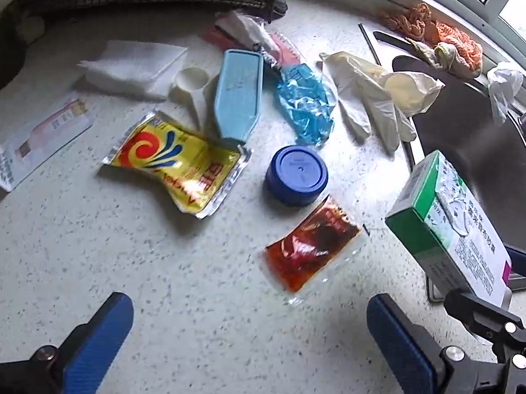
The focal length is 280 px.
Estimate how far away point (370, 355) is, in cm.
16.1
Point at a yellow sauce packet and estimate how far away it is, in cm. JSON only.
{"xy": [197, 169], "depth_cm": 19.0}
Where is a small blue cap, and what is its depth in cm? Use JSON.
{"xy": [297, 176], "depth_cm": 18.6}
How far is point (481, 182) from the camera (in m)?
0.46
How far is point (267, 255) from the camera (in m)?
0.18
